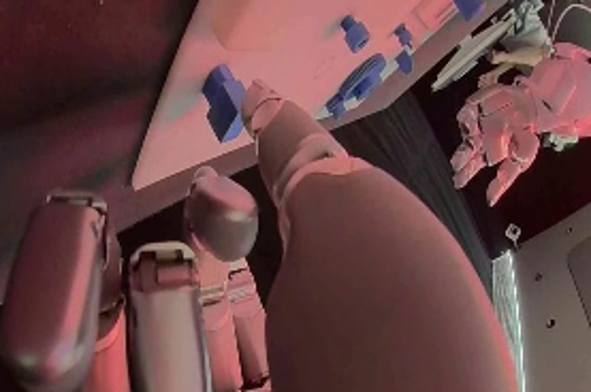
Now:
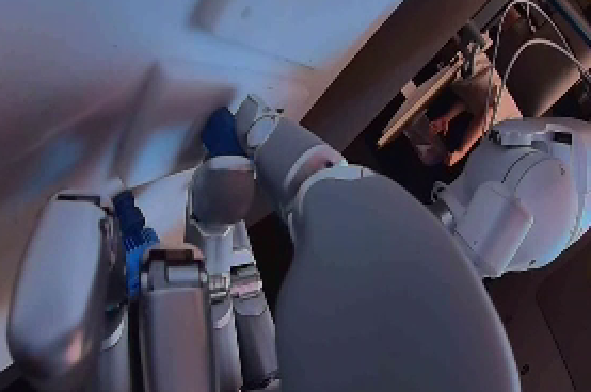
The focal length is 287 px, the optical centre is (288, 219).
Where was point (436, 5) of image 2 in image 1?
out of view
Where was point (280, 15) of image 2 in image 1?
out of view
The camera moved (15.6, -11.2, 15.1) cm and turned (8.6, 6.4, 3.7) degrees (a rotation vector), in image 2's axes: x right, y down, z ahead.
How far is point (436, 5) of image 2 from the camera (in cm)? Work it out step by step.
Same point in image 1: out of view, so can't triangulate
Estimated depth ≈ 24.9 cm
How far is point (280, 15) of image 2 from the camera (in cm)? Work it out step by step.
Same point in image 1: out of view, so can't triangulate
Estimated depth ≈ 10.0 cm
